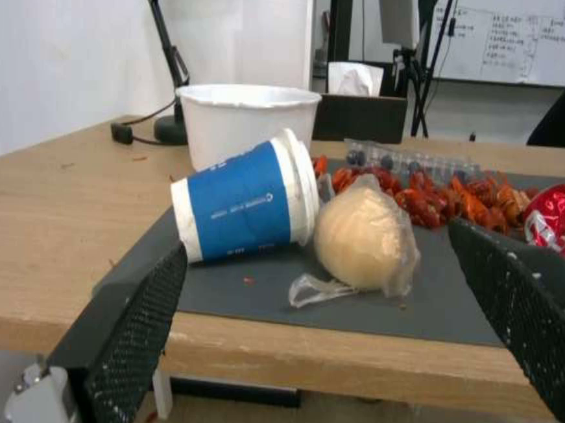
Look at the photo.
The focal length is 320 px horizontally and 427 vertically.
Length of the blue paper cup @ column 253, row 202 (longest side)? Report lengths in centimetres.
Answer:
Roughly 13 centimetres.
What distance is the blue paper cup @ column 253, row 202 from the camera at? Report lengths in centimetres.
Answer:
Somewhere near 28 centimetres.
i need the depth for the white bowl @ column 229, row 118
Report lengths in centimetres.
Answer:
It's about 41 centimetres away.
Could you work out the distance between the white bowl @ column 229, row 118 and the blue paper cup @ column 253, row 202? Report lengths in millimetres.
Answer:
I'd say 166 millimetres.
